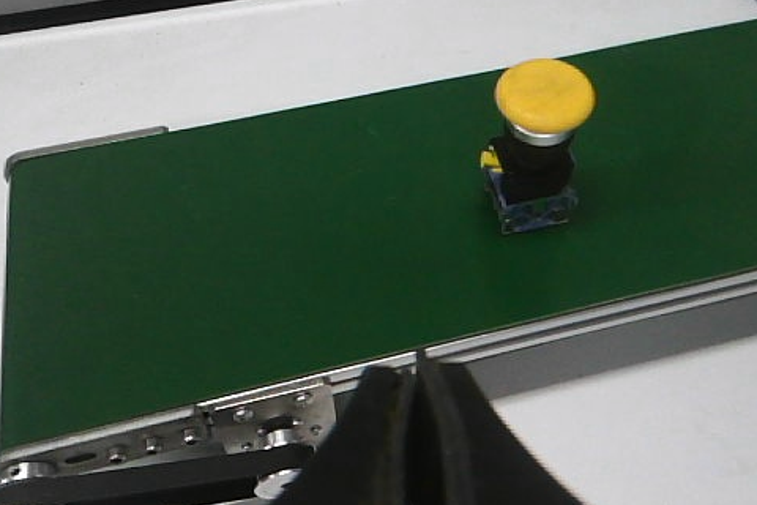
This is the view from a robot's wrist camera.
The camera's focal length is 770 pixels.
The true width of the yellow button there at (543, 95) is 3.7 cm.
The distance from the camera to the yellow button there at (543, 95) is 29.5 cm.
